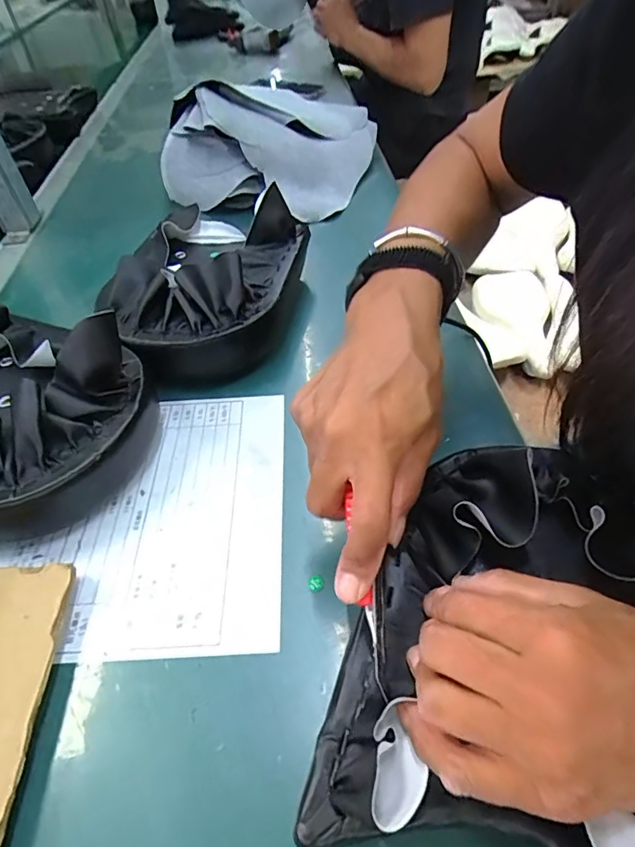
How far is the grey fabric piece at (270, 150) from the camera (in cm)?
70.3
